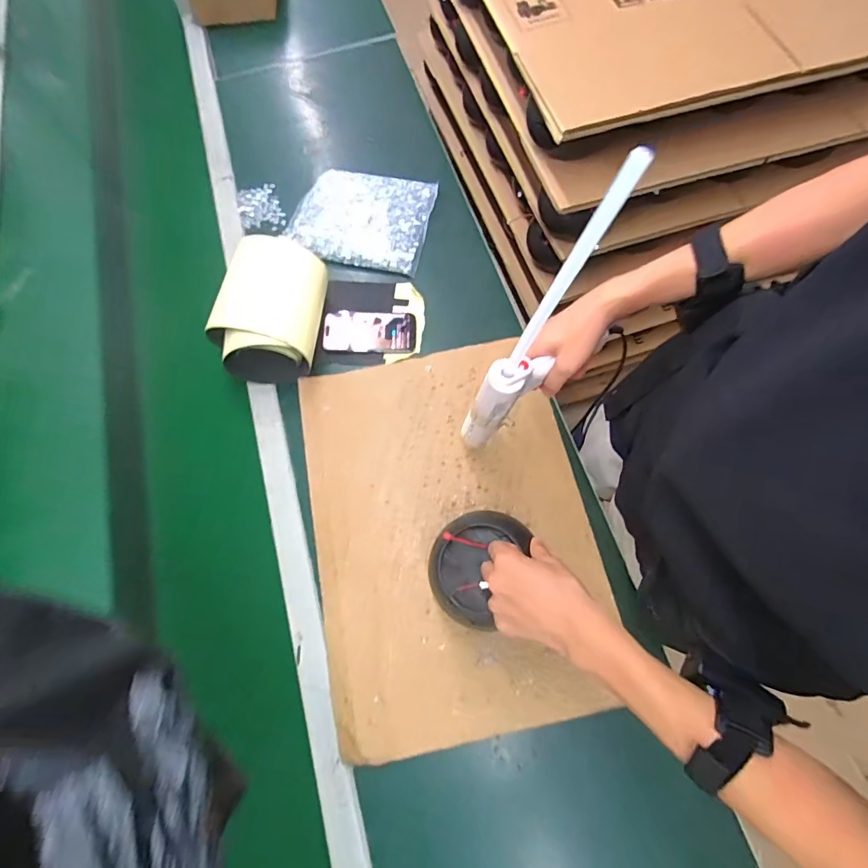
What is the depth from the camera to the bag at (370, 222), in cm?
80.1
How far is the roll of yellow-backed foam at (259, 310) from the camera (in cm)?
68.8
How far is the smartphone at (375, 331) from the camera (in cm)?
73.1
